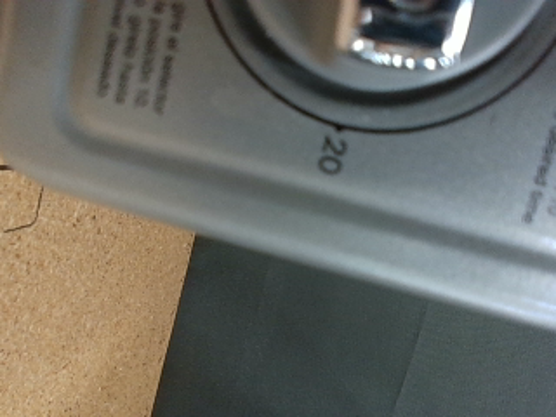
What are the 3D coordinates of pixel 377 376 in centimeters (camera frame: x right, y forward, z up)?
(7.2, 42.0, -13.4)

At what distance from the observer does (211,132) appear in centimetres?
6.2

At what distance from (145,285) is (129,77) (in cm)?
30.9

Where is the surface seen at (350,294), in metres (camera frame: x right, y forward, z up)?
(0.050, 0.418, -0.070)

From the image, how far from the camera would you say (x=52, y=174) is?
66 millimetres

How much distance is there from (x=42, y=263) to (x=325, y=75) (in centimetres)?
19.9

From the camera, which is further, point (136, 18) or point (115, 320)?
point (115, 320)

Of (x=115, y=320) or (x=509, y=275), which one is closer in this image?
(x=509, y=275)

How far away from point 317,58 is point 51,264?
207 millimetres

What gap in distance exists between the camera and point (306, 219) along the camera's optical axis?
0.207ft

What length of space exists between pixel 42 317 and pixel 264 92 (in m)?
0.213

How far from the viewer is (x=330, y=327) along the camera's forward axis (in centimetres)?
42.4

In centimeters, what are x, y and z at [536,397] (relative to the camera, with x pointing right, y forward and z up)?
(18.6, 39.7, -14.2)

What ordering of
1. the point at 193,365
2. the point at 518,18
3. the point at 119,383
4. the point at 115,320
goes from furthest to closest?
the point at 193,365 → the point at 119,383 → the point at 115,320 → the point at 518,18

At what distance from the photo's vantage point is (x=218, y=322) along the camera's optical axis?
44.5 centimetres

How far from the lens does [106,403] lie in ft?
1.144

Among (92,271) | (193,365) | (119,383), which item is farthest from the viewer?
(193,365)

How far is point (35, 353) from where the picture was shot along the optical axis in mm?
240

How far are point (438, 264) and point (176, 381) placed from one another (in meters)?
0.435

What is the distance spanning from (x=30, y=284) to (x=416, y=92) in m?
0.205

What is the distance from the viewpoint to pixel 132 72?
0.204 ft

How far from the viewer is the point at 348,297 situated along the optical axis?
16.50 inches

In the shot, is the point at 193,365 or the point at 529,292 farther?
the point at 193,365
